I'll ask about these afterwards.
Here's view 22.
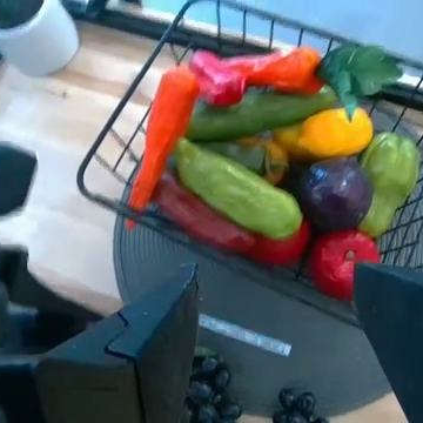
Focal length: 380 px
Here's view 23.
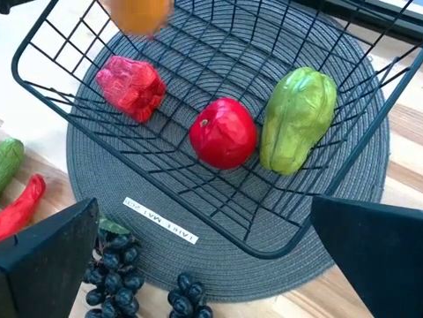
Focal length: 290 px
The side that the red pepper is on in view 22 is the right.
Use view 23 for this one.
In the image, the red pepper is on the left.
